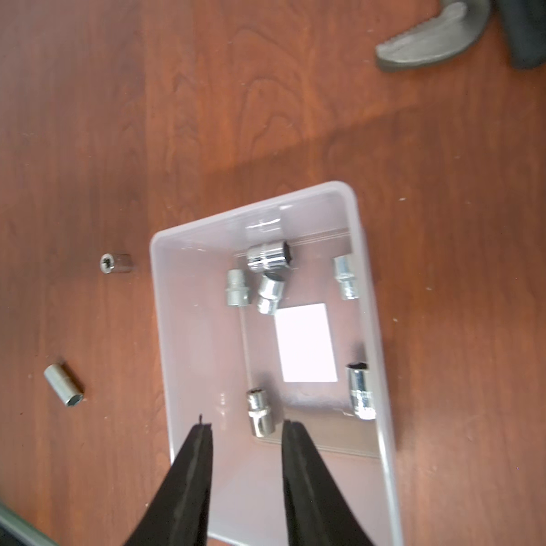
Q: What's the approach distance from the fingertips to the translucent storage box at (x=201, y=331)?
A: around 9.1 centimetres
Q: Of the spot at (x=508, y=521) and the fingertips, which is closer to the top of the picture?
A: the fingertips
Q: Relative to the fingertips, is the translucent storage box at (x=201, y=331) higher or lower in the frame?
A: higher
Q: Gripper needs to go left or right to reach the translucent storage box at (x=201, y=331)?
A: left
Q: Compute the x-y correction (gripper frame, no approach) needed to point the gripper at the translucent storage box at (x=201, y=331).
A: left: 3.1 centimetres, down: 3.0 centimetres
